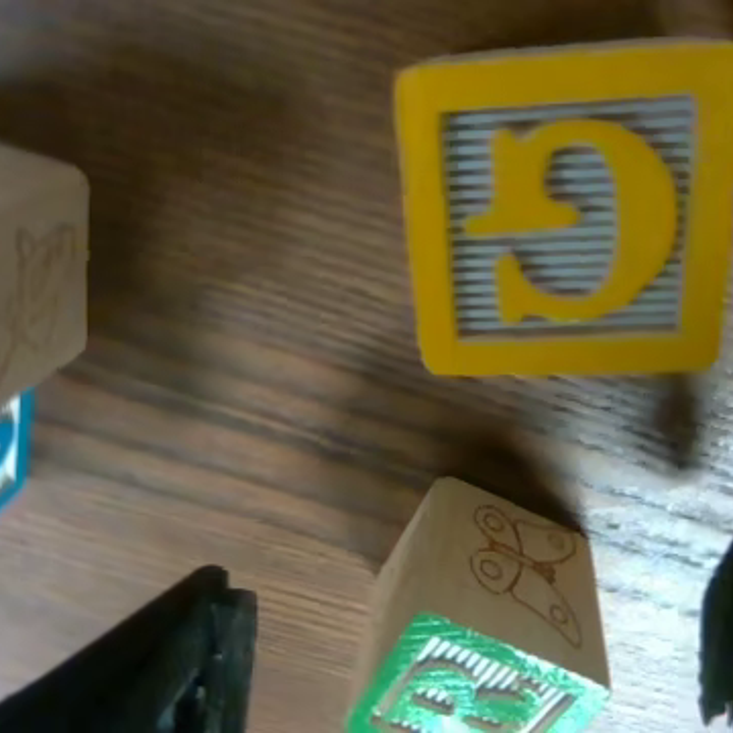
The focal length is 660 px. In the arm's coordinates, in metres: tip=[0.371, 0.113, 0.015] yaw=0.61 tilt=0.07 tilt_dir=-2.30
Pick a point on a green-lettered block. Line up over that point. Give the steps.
Green-lettered block: pixel (481, 632)
Where the gripper would land: (442, 607)
Error right in the picture ~ 0.006 m
Error up in the picture ~ 0.001 m
Picture right, in the arm's axes = (cos(yaw), sin(yaw)) = (cos(0.61), sin(0.61)) = (0.820, 0.573)
Picture up, in the arm's axes = (-sin(yaw), cos(yaw)) = (-0.573, 0.820)
Move = error right * picture right + error up * picture up = 0.006 * (0.820, 0.573) + 0.001 * (-0.573, 0.820) = (0.004, 0.004) m
Goal = tip + move = (0.371, 0.113) + (0.004, 0.004) = (0.375, 0.117) m
Distance to move = sqrt(0.004**2 + 0.004**2) = 0.006 m
Lined up before moving (within 0.02 m)? 0.006 < 0.02, so yes
